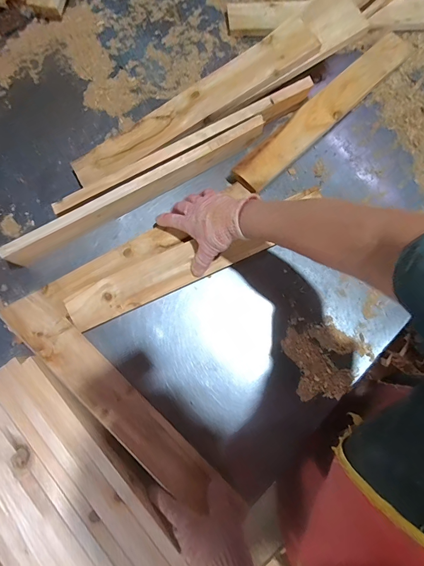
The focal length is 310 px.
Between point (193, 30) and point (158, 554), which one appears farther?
point (193, 30)

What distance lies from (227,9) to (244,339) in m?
0.736

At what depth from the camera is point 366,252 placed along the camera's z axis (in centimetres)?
32.7

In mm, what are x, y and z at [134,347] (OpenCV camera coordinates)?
(-134, 113, 544)

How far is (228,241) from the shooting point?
0.486 m

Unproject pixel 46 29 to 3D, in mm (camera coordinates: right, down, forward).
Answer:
(-366, -562, 693)

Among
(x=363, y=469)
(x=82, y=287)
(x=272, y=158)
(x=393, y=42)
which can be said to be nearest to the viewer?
(x=363, y=469)

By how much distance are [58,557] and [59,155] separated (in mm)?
669

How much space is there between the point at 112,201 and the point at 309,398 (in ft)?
1.597

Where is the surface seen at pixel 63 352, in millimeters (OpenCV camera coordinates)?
(-235, 110, 495)

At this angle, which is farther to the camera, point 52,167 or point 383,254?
point 52,167

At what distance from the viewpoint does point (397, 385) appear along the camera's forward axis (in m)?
0.507

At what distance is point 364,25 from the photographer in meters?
0.578

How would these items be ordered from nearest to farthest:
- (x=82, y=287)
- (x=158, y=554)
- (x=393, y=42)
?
1. (x=158, y=554)
2. (x=82, y=287)
3. (x=393, y=42)

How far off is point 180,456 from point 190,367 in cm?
13.6

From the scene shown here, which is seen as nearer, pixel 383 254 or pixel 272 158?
pixel 383 254

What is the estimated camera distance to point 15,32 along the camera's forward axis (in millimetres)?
692

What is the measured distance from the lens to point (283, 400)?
0.534m

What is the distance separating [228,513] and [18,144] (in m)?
0.753

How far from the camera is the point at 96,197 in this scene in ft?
1.795

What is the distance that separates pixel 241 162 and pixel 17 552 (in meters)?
0.696

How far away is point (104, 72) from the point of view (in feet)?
2.198

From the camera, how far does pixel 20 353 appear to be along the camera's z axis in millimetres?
555
